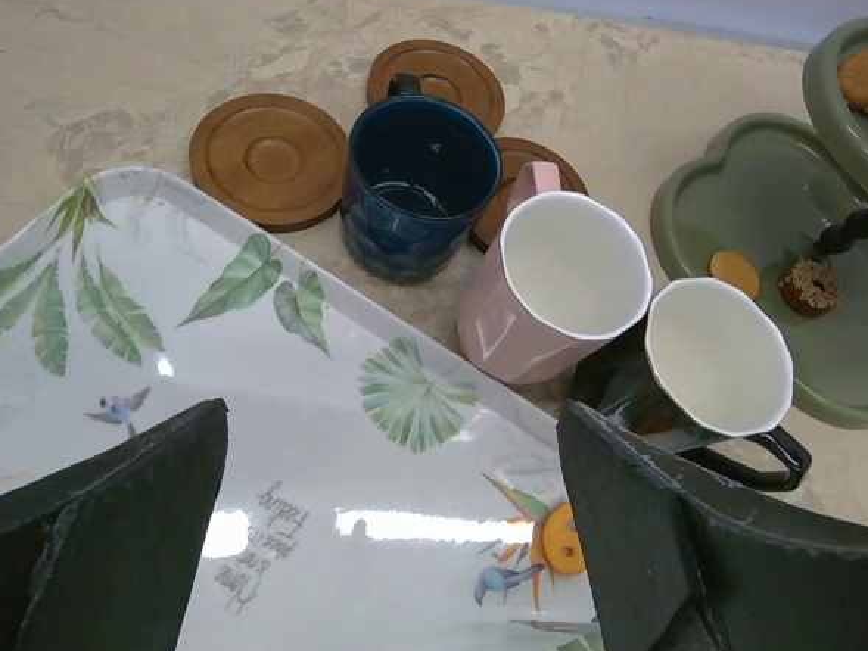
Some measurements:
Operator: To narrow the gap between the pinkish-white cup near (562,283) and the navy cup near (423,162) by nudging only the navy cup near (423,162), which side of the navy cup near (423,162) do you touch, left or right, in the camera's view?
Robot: Left
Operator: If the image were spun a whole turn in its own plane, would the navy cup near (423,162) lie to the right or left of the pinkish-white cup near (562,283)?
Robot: Left
